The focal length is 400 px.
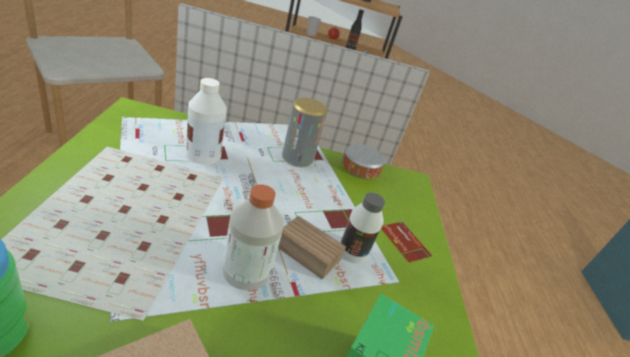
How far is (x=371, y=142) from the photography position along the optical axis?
1250mm

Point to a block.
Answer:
(310,247)

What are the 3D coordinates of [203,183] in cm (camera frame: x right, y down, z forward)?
(-18.9, 0.8, 67.9)

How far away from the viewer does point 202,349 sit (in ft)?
1.366

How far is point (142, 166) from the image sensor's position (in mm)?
675

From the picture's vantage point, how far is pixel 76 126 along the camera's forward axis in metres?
2.018

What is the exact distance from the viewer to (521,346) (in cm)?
156.3

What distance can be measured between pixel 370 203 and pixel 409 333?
0.620 feet

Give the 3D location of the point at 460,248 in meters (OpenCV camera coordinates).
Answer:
(0.714, 0.345, 1.961)

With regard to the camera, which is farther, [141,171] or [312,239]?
[141,171]

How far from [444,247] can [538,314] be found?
53.16 inches

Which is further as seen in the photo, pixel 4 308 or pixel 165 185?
pixel 165 185

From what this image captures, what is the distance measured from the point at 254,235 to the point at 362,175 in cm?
37.9

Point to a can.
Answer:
[304,132]

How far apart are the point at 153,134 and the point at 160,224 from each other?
248 mm

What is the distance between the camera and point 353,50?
110.6 cm

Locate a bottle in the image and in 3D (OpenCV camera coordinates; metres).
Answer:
[206, 124], at (-0.184, -0.091, 0.674)

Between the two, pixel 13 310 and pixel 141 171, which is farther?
pixel 141 171

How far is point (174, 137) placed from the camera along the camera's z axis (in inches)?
30.19

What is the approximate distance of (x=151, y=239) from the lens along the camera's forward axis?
556 millimetres
